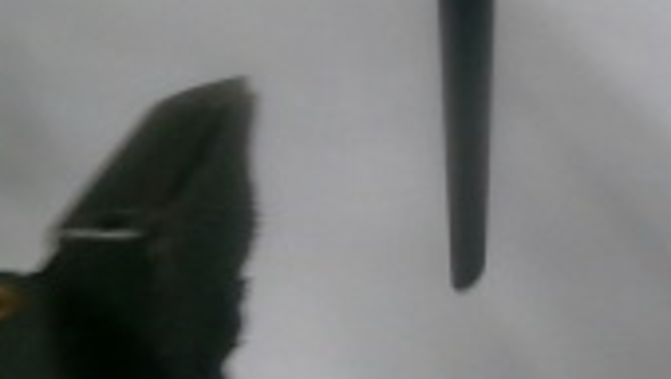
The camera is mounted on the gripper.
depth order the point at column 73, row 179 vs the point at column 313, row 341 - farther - the point at column 73, row 179
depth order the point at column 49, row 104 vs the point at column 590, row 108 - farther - the point at column 49, row 104
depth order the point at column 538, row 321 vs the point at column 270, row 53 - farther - the point at column 270, row 53
